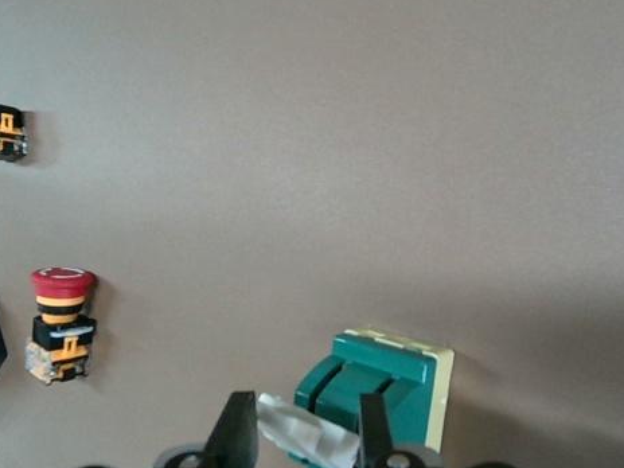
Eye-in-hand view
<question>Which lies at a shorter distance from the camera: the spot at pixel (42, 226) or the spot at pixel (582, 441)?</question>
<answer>the spot at pixel (582, 441)</answer>
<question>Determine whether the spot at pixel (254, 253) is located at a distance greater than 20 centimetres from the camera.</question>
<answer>yes</answer>
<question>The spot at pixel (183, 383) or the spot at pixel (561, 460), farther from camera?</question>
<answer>the spot at pixel (183, 383)</answer>
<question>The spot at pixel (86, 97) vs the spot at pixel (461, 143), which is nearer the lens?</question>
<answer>the spot at pixel (461, 143)</answer>
